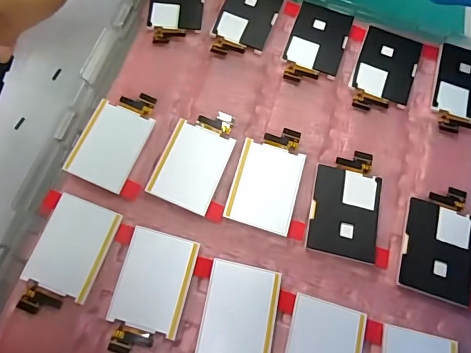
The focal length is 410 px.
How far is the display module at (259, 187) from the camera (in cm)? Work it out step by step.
Edge pixels: (278, 147), (254, 227)
Actual size: about 4.6 cm
Apparent size = sqrt((278 - 254)^2 + (227 - 147)^2) = 84 px
Distance = focal length * actual size / apparent size = 410 * 4.6 / 84 = 22.5 cm
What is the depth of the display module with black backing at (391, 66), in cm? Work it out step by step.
Edge pixels: (397, 34), (378, 101)
Actual size: about 4.2 cm
Apparent size = sqrt((397 - 378)^2 + (101 - 34)^2) = 70 px
Distance = focal length * actual size / apparent size = 410 * 4.2 / 70 = 24.6 cm
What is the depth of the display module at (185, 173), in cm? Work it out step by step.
Edge pixels: (205, 128), (173, 204)
Actual size: about 4.7 cm
Apparent size = sqrt((205 - 173)^2 + (204 - 128)^2) = 82 px
Distance = focal length * actual size / apparent size = 410 * 4.7 / 82 = 23.5 cm
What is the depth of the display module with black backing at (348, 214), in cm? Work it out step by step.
Edge pixels: (354, 170), (339, 257)
Actual size: about 4.7 cm
Apparent size = sqrt((354 - 339)^2 + (257 - 170)^2) = 88 px
Distance = focal length * actual size / apparent size = 410 * 4.7 / 88 = 21.9 cm
